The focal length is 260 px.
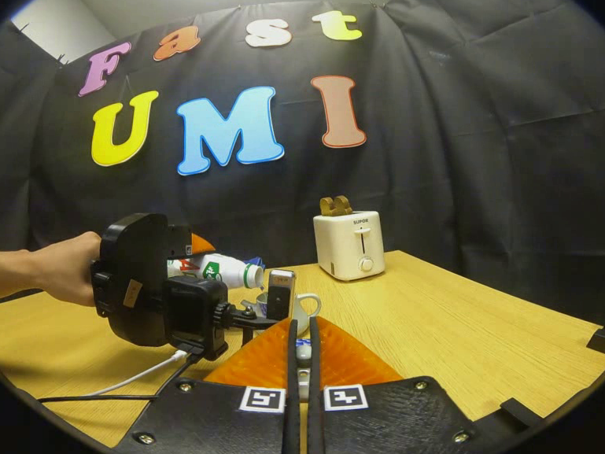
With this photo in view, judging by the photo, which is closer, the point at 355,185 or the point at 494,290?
the point at 494,290

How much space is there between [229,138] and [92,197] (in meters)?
0.596

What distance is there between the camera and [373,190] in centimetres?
79.5

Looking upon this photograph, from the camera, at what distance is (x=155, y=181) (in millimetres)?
720

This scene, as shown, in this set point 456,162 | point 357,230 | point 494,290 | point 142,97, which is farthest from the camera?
point 142,97

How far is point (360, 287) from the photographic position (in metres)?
0.489

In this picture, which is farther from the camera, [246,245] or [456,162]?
[246,245]

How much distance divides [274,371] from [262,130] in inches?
31.02

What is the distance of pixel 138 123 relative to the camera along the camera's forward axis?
0.679m

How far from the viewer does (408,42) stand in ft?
2.187

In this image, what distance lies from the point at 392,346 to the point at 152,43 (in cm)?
147.2

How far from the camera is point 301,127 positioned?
75.5 cm

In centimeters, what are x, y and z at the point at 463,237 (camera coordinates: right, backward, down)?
(46.6, -61.1, 4.1)

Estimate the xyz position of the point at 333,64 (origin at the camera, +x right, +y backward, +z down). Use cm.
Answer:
(12.7, -75.4, -69.6)

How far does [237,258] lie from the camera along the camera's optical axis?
0.794 meters

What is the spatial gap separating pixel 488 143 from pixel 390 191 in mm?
380

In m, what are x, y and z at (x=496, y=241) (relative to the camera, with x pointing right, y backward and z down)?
(0.504, -0.503, 0.052)

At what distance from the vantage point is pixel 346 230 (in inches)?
20.87

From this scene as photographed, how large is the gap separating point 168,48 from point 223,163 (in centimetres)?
75.0

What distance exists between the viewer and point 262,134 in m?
0.742

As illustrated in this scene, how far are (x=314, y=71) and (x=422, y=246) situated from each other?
0.800 metres

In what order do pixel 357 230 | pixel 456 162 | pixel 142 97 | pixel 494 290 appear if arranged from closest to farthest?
pixel 494 290, pixel 357 230, pixel 456 162, pixel 142 97

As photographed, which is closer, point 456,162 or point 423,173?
point 456,162
